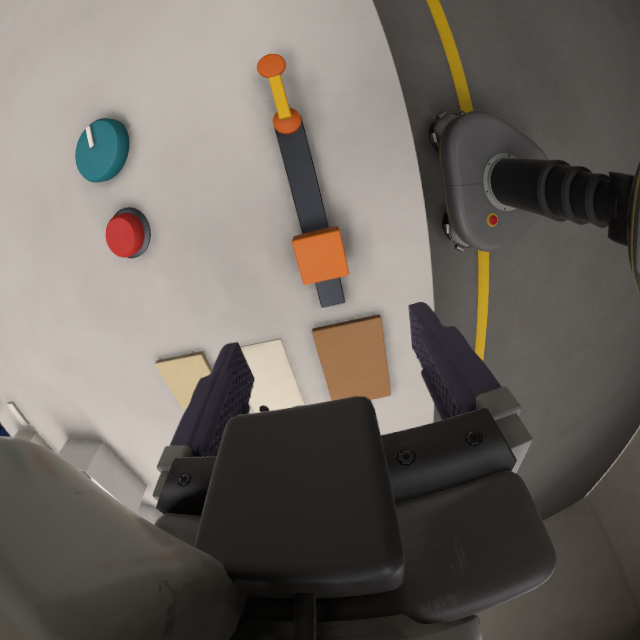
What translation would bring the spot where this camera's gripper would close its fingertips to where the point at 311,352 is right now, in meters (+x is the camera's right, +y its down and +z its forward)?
(-0.015, 0.031, 0.230)

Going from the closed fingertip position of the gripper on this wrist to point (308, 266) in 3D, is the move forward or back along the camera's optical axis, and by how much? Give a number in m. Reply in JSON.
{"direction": "forward", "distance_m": 0.133}

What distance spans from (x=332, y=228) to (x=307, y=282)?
2.46 inches

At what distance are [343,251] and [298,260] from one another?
0.153 feet

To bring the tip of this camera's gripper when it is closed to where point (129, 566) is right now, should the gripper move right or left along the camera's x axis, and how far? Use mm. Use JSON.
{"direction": "left", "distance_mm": 22}

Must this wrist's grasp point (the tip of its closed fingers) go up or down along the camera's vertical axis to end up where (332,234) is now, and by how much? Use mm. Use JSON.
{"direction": "up", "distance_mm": 98}

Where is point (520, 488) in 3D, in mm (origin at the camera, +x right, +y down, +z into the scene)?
(43, 36, 43)

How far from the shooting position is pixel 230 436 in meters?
0.05

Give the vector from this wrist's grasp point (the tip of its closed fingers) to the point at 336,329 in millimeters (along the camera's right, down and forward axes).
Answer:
(17, -2, 202)

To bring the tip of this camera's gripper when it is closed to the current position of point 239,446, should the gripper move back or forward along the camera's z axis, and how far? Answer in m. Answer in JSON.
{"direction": "back", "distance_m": 0.109}

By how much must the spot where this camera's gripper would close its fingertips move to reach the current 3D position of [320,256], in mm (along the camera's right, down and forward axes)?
(-3, -78, 128)

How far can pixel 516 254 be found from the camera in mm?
1099

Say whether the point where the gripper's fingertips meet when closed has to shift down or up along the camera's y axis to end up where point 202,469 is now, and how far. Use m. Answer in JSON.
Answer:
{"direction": "down", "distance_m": 0.029}

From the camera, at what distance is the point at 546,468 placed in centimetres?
217.5

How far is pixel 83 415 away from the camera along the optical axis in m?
0.47

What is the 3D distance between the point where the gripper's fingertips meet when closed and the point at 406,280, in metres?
0.22

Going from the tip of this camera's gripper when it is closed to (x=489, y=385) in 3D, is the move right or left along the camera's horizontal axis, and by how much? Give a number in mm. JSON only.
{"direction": "right", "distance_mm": 54}

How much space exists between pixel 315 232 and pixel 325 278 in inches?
1.94

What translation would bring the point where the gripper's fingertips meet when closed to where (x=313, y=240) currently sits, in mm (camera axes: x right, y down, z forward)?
(-10, -93, 120)

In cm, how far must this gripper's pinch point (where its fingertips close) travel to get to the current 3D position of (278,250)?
19.5
